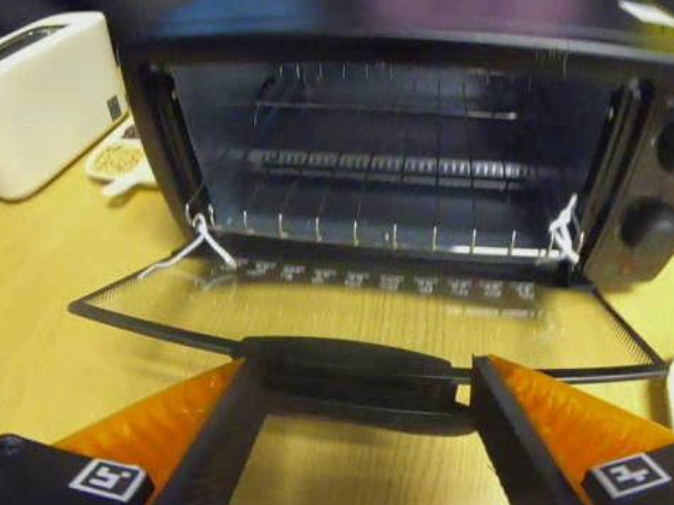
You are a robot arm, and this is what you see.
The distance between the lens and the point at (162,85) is 21.7 centimetres.
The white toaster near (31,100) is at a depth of 34.7 centimetres.
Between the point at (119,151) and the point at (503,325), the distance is 39.9 centimetres.
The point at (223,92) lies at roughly 27.9 centimetres from the camera.
